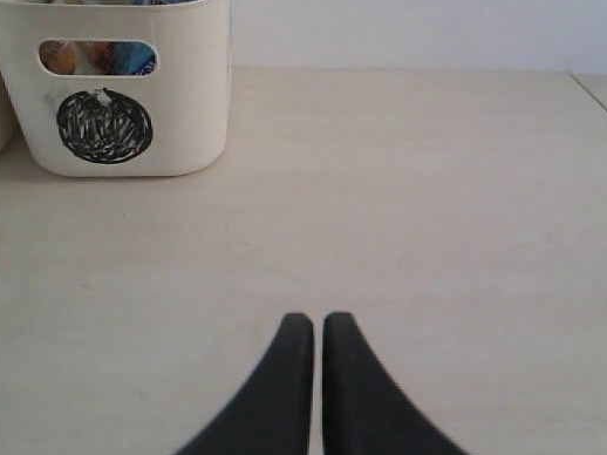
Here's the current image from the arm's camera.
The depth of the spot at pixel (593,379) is 33.2 centimeters.
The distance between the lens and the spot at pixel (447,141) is 54.2 centimeters.
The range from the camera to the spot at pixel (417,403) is 31.8 centimeters.
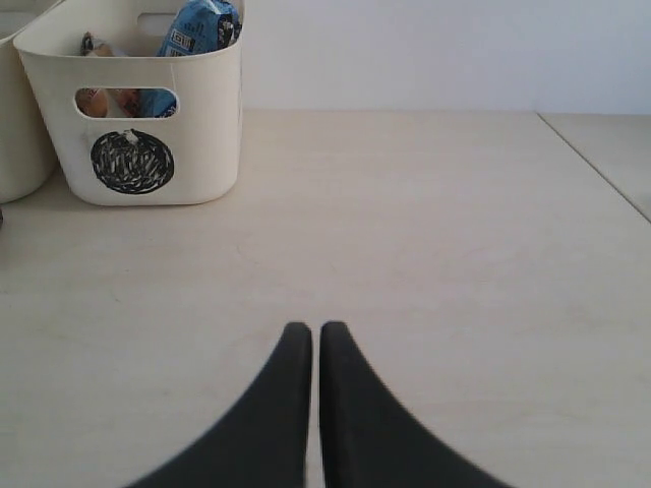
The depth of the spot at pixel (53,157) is 49.3 centimeters.
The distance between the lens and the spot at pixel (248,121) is 63.8 centimeters.
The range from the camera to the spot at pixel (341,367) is 9.3 centimeters.
